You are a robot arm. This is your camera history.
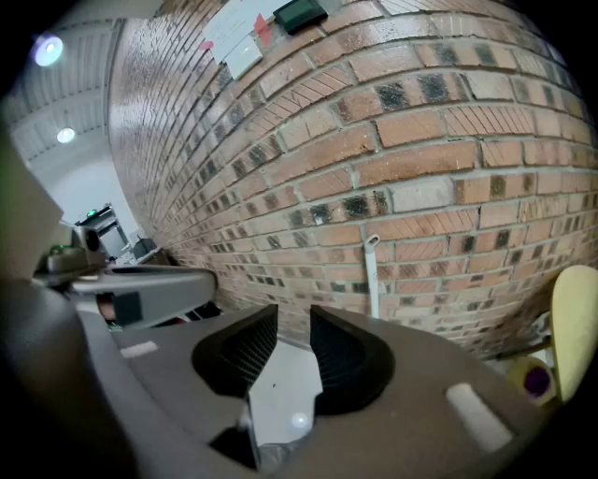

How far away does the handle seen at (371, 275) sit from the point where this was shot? 32.8 cm.
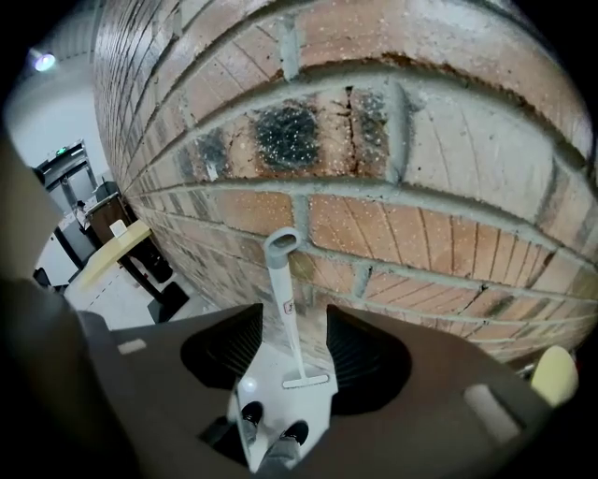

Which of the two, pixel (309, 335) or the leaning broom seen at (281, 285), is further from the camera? Pixel (309, 335).
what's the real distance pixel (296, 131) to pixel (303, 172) 2.6 cm.
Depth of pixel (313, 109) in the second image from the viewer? 6.2 cm.
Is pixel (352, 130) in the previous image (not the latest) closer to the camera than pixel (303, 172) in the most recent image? No.
